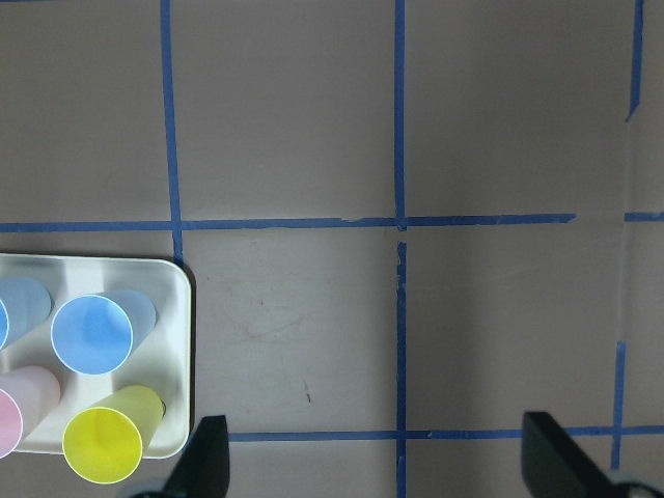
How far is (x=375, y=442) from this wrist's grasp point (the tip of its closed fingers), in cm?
40.9

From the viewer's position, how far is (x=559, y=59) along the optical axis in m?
0.49

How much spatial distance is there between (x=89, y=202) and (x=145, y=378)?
0.658ft

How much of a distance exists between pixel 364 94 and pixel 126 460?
0.44m

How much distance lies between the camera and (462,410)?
0.53 m

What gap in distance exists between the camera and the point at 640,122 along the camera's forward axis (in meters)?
0.50

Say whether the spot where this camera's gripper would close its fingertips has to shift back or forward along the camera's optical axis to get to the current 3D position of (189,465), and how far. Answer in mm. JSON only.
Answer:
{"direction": "back", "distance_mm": 44}

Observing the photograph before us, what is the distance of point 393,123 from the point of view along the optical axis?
0.50 meters

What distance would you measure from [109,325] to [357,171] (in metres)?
0.31

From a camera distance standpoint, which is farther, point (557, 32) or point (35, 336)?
point (35, 336)

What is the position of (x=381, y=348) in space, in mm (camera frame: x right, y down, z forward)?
(51, 106, 526)

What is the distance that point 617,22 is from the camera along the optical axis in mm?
489

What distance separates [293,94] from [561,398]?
1.440 ft

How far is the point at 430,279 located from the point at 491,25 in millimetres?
269

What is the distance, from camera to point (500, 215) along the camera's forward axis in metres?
0.51

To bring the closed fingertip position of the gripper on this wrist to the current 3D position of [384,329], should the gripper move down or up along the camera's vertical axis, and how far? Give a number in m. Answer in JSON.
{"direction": "down", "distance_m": 0.028}

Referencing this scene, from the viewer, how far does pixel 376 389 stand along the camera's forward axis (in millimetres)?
531

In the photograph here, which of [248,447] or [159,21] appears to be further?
[248,447]

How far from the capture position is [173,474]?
0.11m

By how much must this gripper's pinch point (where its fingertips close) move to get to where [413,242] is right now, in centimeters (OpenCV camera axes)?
(7.1, -6.7, 35.3)

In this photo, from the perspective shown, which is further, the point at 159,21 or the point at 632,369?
the point at 632,369

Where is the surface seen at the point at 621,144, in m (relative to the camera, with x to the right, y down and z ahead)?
(0.300, -0.111, 0.502)

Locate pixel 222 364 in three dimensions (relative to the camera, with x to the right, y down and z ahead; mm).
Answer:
(-124, 125, 531)

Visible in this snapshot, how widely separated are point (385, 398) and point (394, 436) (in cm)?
4.5

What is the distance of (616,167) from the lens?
504 millimetres
